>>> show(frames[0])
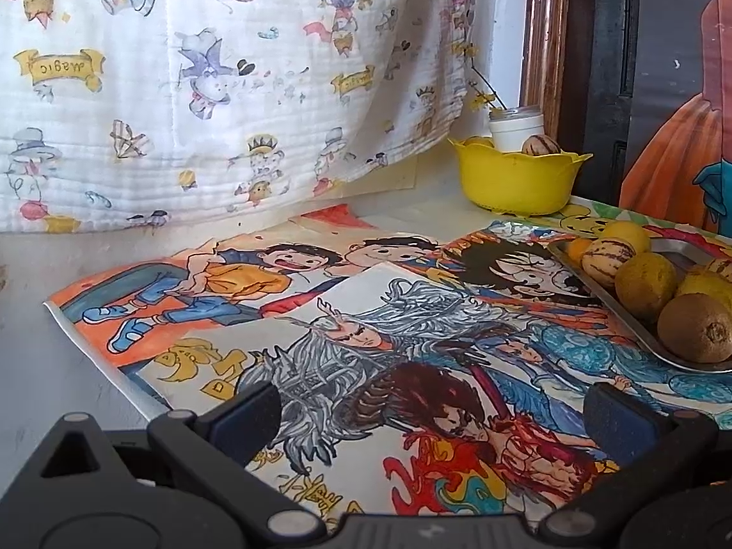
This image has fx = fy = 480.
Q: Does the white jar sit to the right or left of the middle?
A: Right
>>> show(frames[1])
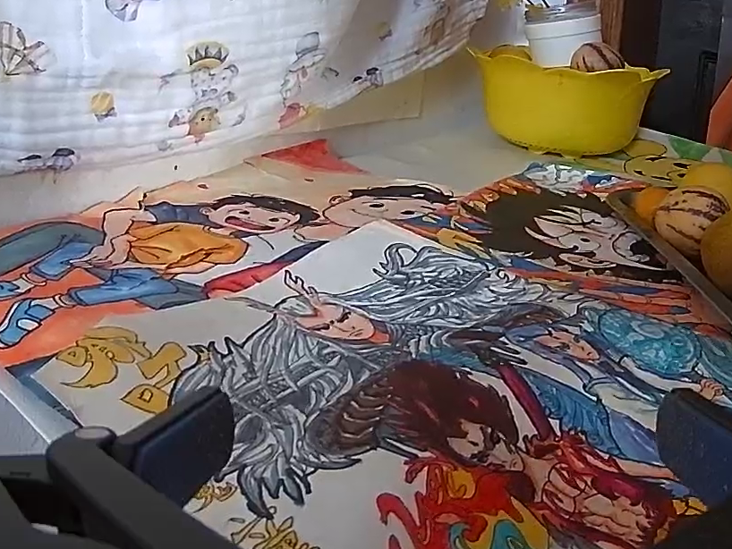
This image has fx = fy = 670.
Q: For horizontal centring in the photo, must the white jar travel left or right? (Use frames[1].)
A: Left
